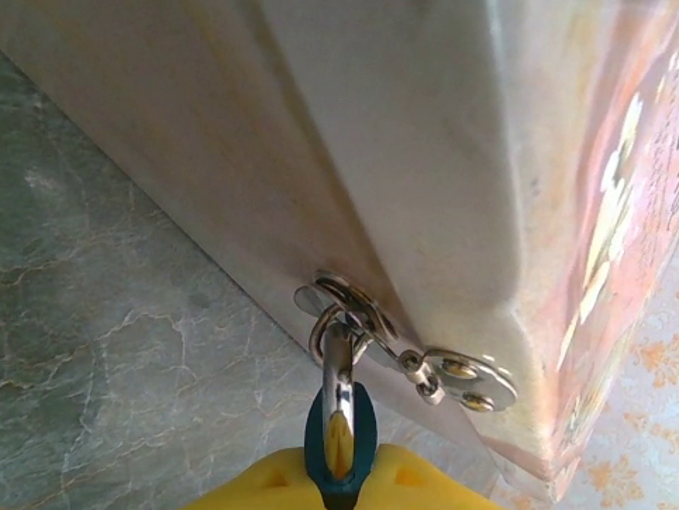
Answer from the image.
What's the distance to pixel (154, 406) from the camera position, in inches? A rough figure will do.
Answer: Looks like 5 inches.
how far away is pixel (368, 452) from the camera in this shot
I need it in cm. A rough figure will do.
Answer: The camera is 8 centimeters from pixel (368, 452).
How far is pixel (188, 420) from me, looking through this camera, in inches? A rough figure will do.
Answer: The depth is 6 inches.
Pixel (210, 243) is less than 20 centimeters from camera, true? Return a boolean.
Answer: True
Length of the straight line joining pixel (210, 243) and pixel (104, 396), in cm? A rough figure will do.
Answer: Looks like 4 centimeters.
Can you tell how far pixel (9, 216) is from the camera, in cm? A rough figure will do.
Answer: The depth is 10 centimeters.
